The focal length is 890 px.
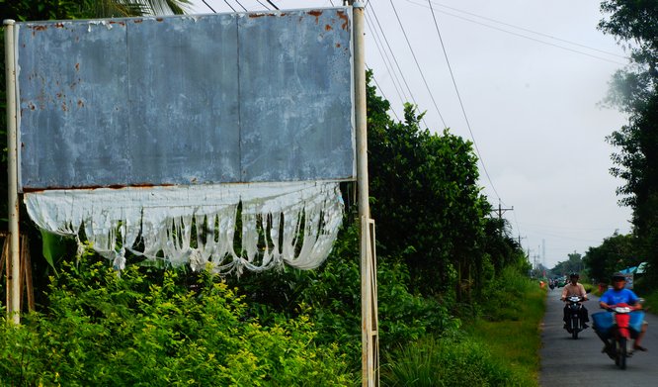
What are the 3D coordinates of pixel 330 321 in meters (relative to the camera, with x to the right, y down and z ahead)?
(0.02, 1.64, 11.48)

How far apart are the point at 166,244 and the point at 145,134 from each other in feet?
4.00

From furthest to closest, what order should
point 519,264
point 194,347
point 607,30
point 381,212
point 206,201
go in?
1. point 519,264
2. point 607,30
3. point 381,212
4. point 206,201
5. point 194,347

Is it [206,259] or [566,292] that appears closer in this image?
[206,259]

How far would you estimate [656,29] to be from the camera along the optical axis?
1474 inches

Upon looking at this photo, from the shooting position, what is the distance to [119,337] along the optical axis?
7.48 meters

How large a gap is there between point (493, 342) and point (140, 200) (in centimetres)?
989

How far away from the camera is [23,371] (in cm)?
684

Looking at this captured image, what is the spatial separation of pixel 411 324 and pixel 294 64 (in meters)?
4.75

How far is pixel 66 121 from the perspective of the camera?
385 inches

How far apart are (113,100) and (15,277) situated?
214 cm

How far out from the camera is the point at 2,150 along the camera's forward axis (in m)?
10.9

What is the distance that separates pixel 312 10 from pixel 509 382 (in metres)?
5.38

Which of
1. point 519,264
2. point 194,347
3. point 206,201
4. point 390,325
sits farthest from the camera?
point 519,264

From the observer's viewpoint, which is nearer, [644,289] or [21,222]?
[21,222]

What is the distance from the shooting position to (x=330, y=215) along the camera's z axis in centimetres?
948

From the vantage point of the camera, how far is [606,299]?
14.7m

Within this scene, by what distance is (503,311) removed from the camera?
29.6 m

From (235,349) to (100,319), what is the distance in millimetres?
1267

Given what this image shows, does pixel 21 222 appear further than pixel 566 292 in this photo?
No

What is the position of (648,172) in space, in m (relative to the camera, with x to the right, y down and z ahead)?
(14.14, -0.92, 39.47)

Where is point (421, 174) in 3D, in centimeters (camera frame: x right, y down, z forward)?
(191, -39, 1841)

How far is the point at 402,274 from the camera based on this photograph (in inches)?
553
